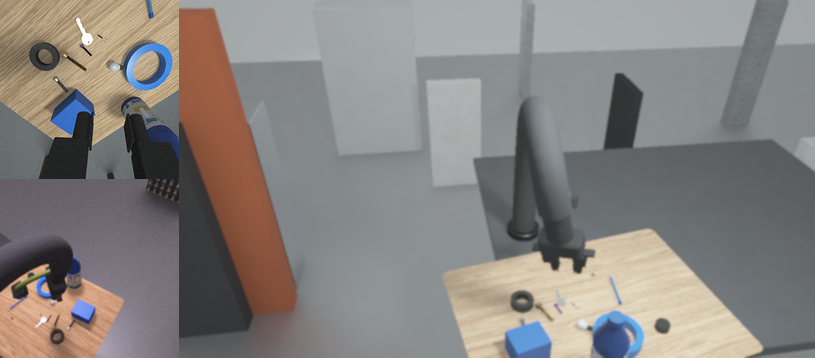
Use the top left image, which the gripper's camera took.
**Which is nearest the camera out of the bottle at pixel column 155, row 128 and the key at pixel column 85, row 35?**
the bottle

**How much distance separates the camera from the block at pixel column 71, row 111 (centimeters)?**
25.4 cm

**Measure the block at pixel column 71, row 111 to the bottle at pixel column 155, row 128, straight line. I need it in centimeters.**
16.6 cm

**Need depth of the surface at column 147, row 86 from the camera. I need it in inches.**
10.8 in

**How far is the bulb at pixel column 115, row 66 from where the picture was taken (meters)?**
0.252 m

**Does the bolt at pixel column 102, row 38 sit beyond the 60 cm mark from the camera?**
no

